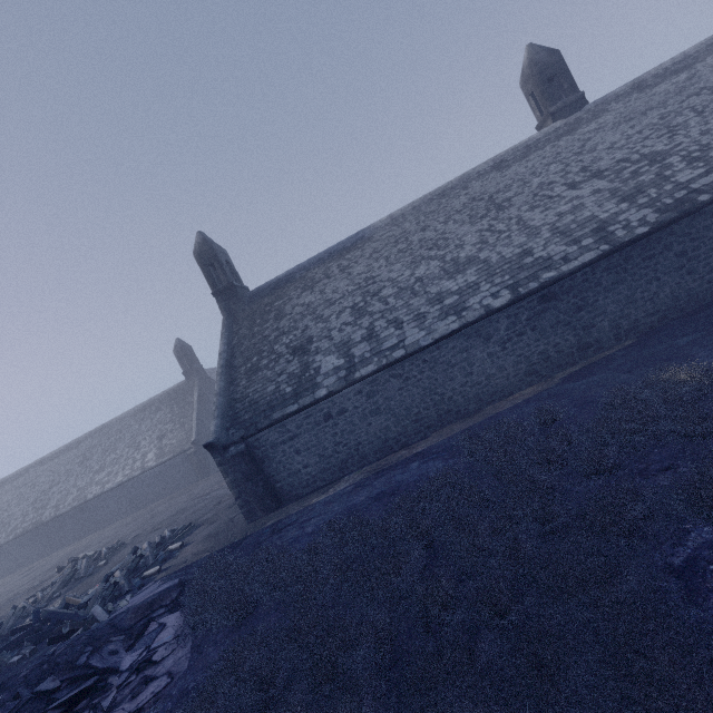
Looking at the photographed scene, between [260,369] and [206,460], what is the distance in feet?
63.8

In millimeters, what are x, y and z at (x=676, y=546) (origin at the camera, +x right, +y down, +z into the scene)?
(3748, 2223, 4172)

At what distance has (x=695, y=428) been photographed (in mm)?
5512

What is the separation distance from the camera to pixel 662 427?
5.92 metres

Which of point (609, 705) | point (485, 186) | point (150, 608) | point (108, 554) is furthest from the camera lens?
point (108, 554)

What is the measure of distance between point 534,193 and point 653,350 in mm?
8182

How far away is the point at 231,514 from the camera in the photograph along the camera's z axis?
1516cm

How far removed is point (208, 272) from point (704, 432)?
19.2 metres

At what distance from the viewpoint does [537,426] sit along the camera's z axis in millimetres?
8133

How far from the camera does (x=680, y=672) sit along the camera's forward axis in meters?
2.79

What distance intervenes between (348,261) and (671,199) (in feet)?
39.2

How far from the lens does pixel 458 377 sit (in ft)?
39.7

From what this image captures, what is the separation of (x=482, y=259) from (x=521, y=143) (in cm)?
857

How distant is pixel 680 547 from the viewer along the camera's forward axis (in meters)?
4.14

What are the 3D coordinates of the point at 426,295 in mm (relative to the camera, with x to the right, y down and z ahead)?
(2612, -2278, 13375)

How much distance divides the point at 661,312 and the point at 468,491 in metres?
9.66

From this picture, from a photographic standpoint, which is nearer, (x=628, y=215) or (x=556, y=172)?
(x=628, y=215)

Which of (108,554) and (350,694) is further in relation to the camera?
(108,554)

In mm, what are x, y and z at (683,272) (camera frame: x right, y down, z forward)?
(10333, -2658, 11266)

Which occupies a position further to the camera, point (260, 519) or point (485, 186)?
point (485, 186)

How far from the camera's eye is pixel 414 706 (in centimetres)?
361

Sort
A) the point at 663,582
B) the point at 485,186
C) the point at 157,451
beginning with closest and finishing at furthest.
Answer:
the point at 663,582, the point at 485,186, the point at 157,451

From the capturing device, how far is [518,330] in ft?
38.8
